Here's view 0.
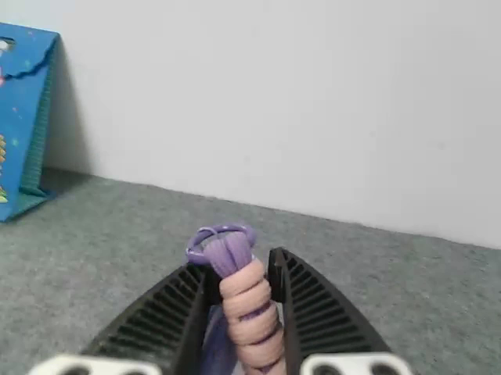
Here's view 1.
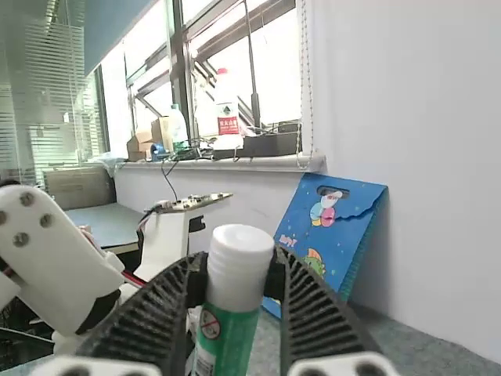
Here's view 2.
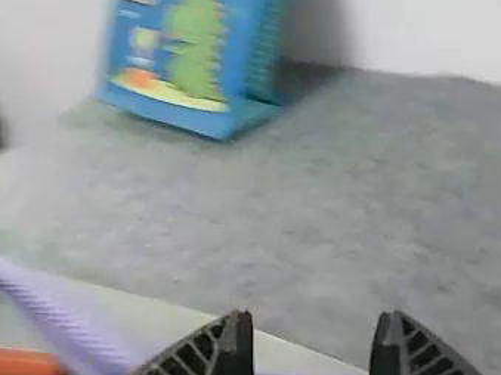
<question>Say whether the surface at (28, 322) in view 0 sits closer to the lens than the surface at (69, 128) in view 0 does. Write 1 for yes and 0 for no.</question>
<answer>1</answer>
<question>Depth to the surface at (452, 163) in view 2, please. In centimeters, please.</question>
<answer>41.7 cm from the camera.</answer>
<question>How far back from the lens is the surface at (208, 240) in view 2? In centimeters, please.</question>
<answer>About 44.0 cm from the camera.</answer>
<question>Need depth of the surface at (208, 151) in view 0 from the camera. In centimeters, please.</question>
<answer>I'd say 51.0 cm.</answer>
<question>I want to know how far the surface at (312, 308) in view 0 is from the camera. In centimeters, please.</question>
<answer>Somewhere near 9.4 cm.</answer>
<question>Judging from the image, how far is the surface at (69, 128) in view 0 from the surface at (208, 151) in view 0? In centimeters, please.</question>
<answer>Roughly 22.0 cm.</answer>
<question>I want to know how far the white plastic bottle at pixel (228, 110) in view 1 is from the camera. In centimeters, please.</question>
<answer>Depth: 109.2 cm.</answer>
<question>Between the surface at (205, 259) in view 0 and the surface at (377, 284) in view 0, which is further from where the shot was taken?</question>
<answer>Farther: the surface at (377, 284) in view 0</answer>
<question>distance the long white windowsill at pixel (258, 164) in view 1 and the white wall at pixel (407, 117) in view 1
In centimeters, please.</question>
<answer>That's roughly 37.0 cm.</answer>
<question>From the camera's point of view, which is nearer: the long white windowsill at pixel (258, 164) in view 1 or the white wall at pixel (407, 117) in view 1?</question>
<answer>The white wall is nearer the lens.</answer>
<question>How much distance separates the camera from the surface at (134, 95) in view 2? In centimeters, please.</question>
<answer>62.1 cm from the camera.</answer>
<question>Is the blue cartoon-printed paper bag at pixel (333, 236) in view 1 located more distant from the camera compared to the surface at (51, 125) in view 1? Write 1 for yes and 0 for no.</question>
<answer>0</answer>
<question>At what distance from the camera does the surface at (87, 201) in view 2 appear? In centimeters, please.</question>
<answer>About 53.0 cm.</answer>
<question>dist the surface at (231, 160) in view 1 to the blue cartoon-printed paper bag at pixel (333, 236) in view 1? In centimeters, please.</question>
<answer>41.6 cm or so.</answer>
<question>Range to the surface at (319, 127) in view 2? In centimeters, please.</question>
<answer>It's 50.2 cm away.</answer>
